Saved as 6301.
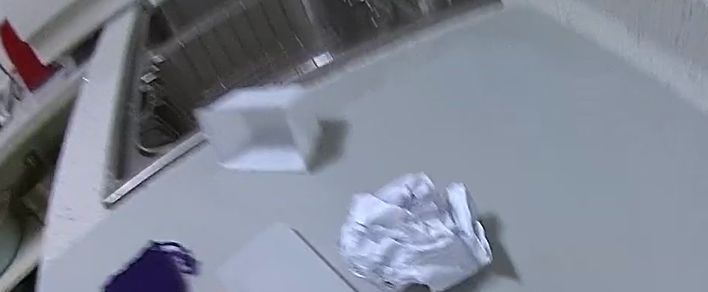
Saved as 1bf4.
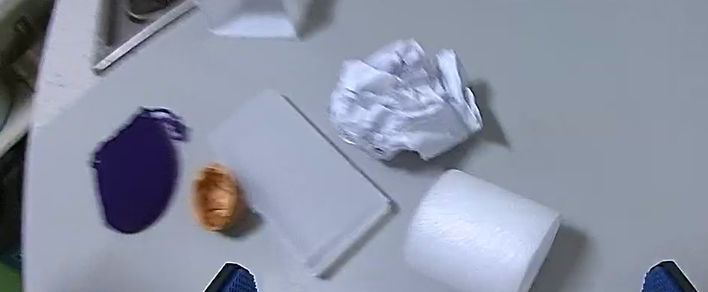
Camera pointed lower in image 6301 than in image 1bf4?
No
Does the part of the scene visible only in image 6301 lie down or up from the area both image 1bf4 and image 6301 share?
Up
